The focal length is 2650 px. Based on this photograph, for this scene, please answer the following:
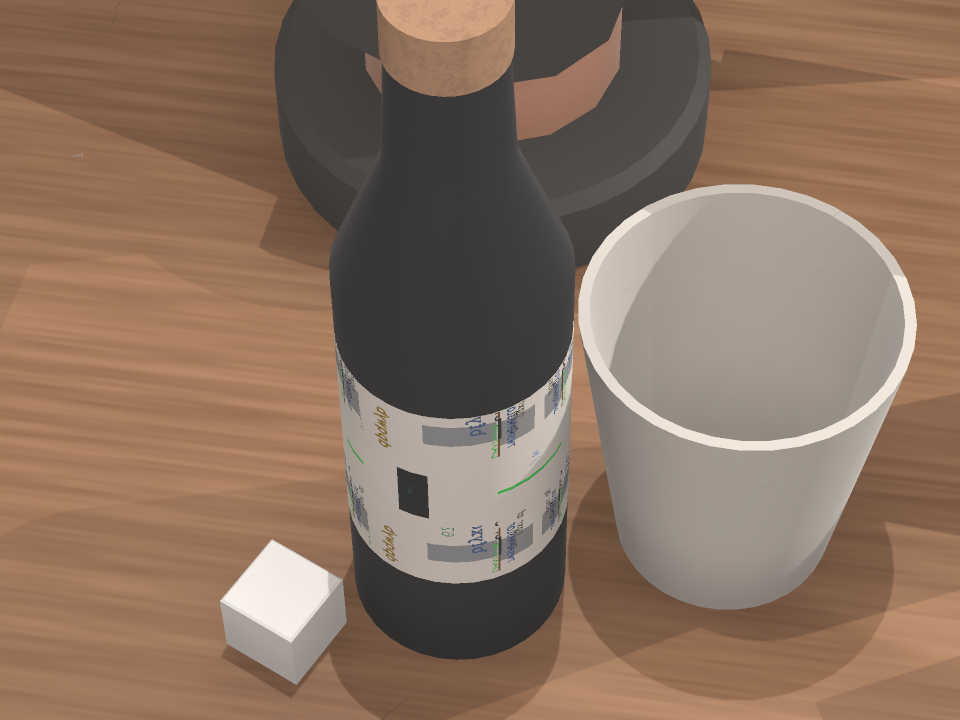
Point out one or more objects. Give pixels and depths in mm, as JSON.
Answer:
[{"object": "cup", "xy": [741, 363], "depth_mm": 756}, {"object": "bottle", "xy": [454, 346], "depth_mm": 623}]

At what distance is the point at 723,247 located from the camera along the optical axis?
2.377 ft

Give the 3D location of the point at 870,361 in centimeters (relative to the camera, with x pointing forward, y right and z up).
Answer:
(71.3, 10.5, 0.0)

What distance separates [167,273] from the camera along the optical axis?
819mm

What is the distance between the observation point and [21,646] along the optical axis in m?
0.74

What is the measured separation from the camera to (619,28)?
31.74 inches

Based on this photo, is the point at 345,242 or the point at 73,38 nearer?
the point at 345,242

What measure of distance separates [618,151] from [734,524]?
0.497 feet

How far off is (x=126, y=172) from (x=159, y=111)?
0.090ft

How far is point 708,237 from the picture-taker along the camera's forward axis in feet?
2.37

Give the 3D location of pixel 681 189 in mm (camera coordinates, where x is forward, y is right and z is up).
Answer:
(829, 63, 53)

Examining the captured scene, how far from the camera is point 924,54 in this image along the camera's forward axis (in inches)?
34.35

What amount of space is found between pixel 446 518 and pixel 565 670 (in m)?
0.08

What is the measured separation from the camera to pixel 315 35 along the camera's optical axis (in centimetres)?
83.2

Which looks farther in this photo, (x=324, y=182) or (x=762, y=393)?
(x=324, y=182)

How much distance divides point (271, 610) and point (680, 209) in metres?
0.15

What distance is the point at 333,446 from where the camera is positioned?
78.0cm

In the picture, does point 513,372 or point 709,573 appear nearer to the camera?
point 513,372
